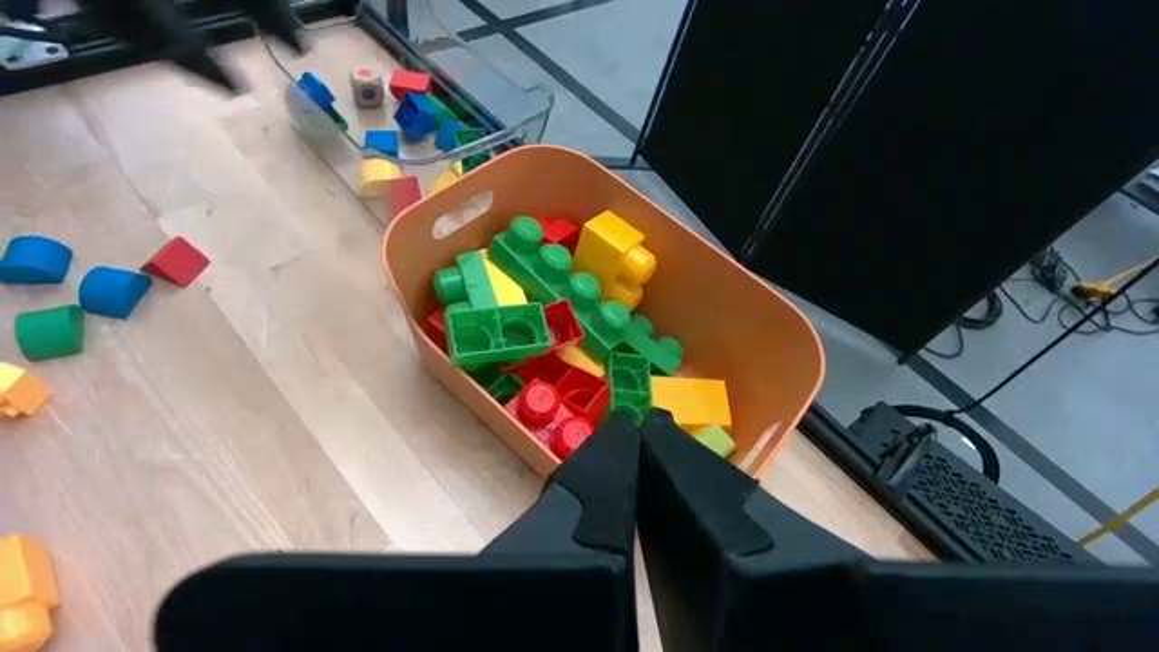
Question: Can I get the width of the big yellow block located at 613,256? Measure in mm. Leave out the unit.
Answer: 61

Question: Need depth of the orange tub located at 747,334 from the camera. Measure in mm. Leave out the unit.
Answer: 429

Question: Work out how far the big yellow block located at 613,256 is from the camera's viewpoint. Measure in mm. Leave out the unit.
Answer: 440

